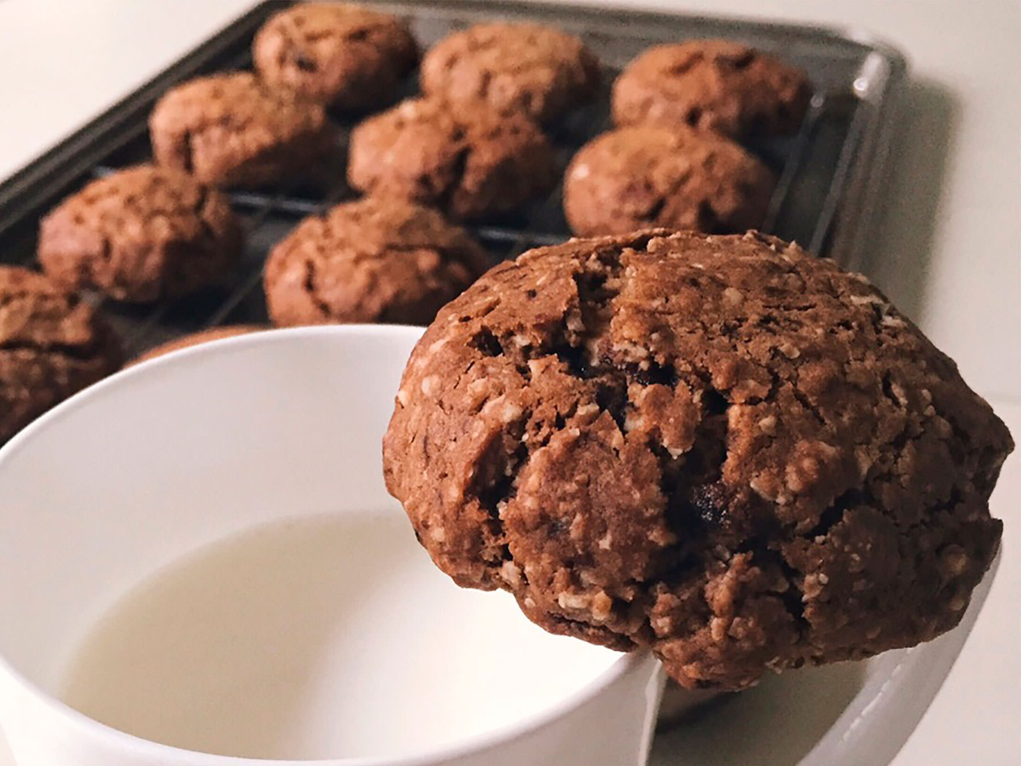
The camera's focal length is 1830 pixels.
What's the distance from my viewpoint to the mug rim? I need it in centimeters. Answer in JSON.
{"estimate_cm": 19.0}
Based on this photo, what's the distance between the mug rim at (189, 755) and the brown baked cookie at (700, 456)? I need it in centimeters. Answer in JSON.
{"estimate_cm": 6.5}
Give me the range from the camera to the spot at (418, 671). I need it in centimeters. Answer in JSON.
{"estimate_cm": 23.9}
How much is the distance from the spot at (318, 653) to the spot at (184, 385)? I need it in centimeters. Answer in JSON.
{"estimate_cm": 4.1}
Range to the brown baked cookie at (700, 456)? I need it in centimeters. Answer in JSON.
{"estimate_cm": 20.4}
